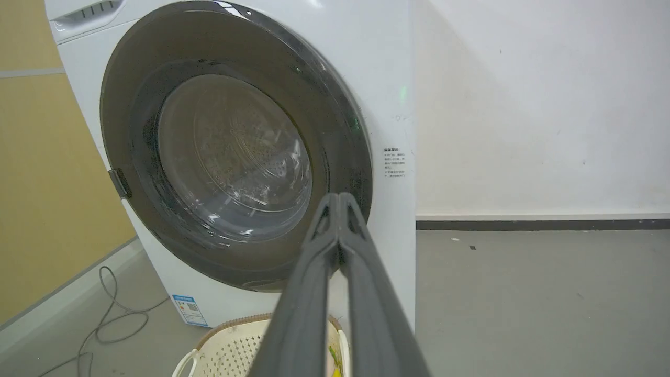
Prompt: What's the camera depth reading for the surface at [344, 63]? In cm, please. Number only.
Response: 33.7

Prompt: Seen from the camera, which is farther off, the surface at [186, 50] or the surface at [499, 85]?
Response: surface at [499, 85]

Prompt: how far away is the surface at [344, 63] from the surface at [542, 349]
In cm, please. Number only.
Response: 71.7

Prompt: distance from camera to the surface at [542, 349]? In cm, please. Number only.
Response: 54.1

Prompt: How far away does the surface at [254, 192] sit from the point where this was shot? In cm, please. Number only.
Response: 50.9

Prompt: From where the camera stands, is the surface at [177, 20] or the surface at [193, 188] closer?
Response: surface at [177, 20]

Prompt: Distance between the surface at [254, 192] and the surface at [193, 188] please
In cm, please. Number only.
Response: 13.1

